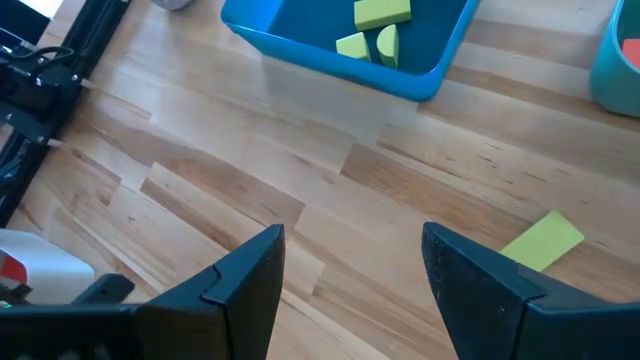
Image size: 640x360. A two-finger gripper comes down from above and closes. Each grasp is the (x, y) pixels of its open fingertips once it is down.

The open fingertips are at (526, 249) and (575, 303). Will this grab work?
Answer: No

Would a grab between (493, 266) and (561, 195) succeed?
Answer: Yes

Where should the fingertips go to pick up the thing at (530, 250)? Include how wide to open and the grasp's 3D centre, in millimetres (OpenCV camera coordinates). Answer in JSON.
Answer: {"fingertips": [[516, 219], [565, 268]], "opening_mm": 51, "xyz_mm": [179, 52, 270]}

